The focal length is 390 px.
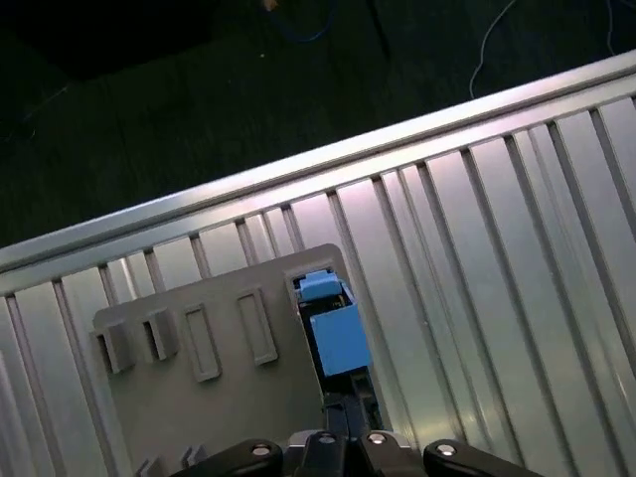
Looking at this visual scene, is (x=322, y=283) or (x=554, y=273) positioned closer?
(x=322, y=283)

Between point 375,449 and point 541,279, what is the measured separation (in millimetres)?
284

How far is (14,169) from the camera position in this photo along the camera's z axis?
1.11 meters

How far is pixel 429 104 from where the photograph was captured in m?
1.14

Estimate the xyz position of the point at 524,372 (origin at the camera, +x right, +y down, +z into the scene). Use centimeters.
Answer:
(17.2, 10.7, 32.5)

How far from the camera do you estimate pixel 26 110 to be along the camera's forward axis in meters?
1.12

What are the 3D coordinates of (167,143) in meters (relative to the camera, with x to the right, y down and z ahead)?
(-0.433, -0.286, 1.121)

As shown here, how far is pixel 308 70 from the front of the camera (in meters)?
1.14

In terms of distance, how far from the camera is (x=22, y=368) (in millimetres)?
315

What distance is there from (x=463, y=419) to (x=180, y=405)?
0.755 feet

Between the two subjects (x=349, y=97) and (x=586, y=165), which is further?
(x=349, y=97)

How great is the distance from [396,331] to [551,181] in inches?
7.26

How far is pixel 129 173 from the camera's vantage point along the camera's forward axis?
1115 millimetres

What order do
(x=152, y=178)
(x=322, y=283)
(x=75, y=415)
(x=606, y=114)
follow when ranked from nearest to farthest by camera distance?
(x=322, y=283) < (x=75, y=415) < (x=606, y=114) < (x=152, y=178)

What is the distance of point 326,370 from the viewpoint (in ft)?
0.54

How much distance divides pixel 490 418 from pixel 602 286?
5.79 inches

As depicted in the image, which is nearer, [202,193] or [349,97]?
[202,193]

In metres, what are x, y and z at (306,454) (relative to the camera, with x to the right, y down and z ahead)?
(-0.003, 0.054, 0.100)

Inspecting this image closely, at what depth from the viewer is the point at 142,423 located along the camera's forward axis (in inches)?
12.16

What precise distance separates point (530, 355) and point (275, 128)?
95.4cm

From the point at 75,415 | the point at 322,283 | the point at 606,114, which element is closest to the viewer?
the point at 322,283

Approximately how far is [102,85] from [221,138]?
0.38 metres

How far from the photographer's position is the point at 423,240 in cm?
33.0
